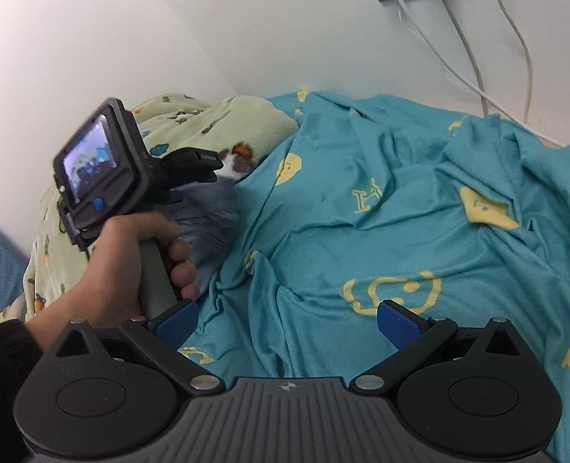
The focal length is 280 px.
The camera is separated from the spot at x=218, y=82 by 1.07 m.
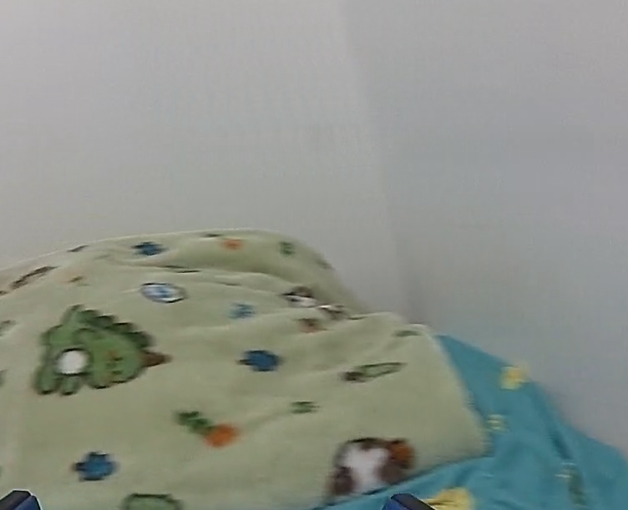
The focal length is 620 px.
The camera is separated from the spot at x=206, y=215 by 1.37 m.
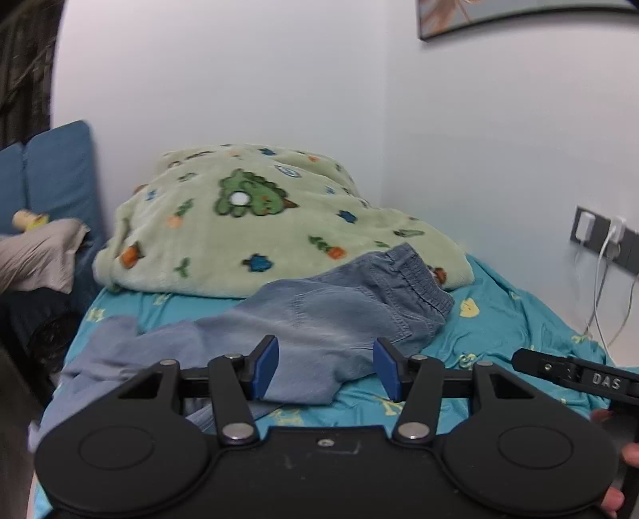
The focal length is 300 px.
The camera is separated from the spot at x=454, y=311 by 0.54 m.
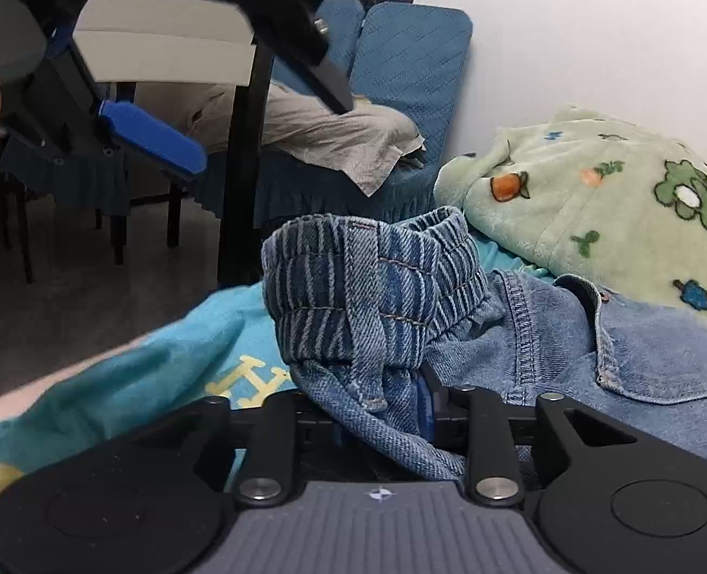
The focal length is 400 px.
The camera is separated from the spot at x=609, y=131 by 0.60 m.
